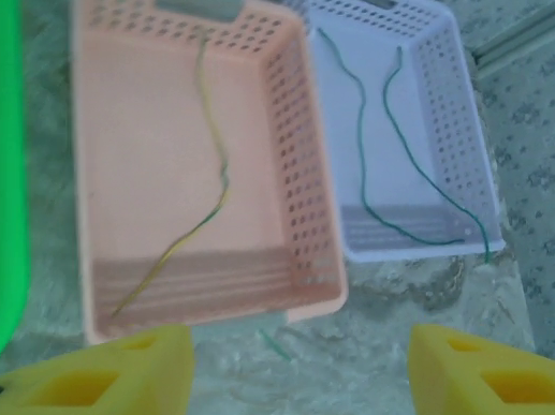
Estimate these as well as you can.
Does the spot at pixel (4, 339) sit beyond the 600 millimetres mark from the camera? No
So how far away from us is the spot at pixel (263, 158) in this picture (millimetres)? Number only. 453
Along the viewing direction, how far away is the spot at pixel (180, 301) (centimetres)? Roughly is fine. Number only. 38
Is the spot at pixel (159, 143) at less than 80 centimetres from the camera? Yes
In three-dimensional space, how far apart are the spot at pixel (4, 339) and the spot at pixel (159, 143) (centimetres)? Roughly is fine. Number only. 21
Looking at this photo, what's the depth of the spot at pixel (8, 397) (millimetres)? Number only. 65
